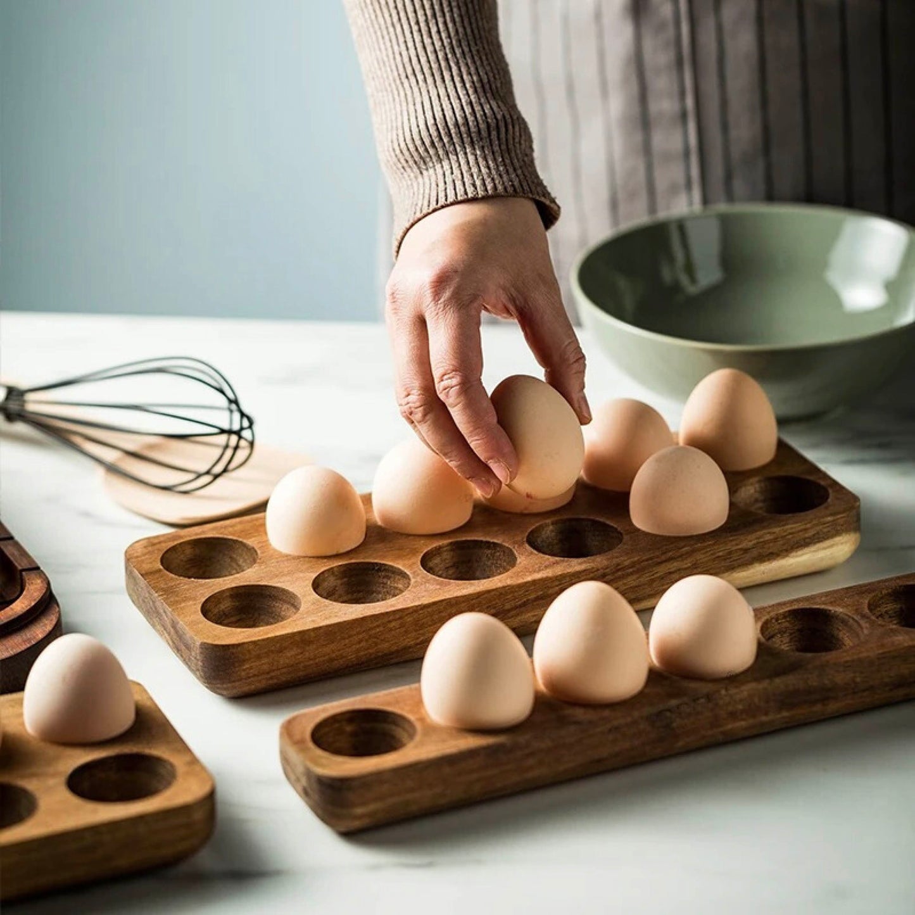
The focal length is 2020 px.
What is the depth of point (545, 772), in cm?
71.7
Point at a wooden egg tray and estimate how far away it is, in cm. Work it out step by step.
Location: (456, 574)
Edge pixels: (148, 618), (857, 513)
Size in the image = sqrt((857 - 148)^2 + (618 - 513)^2) = 717 px
Physical size ≈ 29.4 cm
Depth = focal length * physical size / size in the image = 2020 * 29.4 / 717 = 82.8 cm
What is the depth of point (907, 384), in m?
1.07
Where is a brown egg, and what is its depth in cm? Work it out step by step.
Location: (540, 435)
Edge pixels: (519, 375), (559, 494)
Size in the image = sqrt((559 - 519)^2 + (494 - 375)^2) = 126 px
Physical size ≈ 5.2 cm
Depth = focal length * physical size / size in the image = 2020 * 5.2 / 126 = 83.4 cm
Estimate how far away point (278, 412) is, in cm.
103.9
